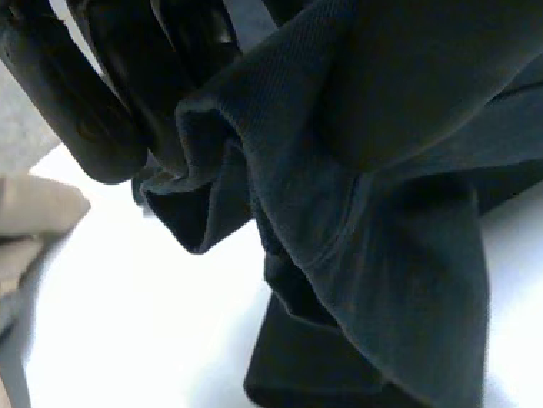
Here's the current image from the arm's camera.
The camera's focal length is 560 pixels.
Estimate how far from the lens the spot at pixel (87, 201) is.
roughly 0.436 m
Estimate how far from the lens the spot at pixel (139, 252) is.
roughly 0.358 m
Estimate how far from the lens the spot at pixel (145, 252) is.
roughly 0.355 m
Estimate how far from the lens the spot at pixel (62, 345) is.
roughly 0.319 m
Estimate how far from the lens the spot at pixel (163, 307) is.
roughly 0.313 m
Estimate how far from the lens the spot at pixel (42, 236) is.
roughly 0.404 m
